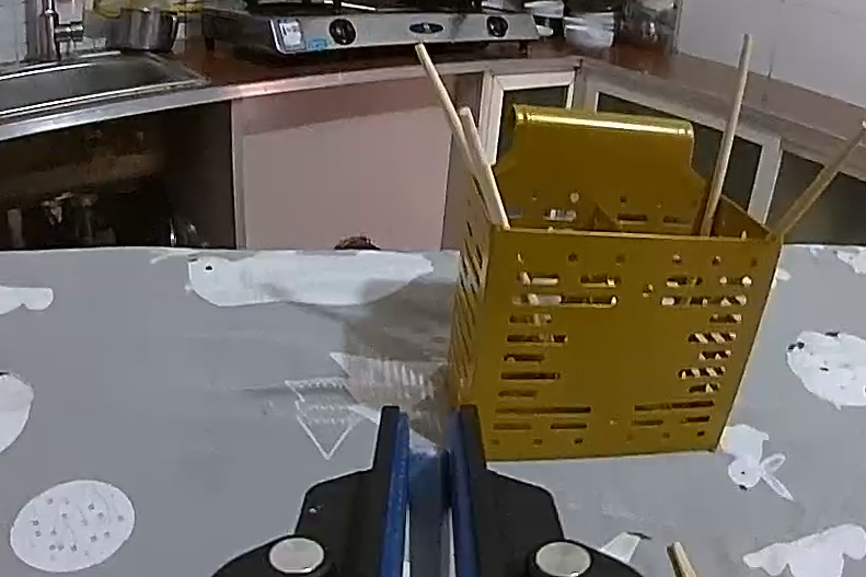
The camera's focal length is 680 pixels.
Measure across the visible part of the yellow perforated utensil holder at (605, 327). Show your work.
True span ≈ 18.3 cm
Edge pixels: (611, 455), (619, 114)
Span in pixels = sqrt((619 - 611)^2 + (455 - 114)^2) = 341 px
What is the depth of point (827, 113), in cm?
138.1
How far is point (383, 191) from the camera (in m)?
1.431
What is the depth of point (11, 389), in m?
0.339
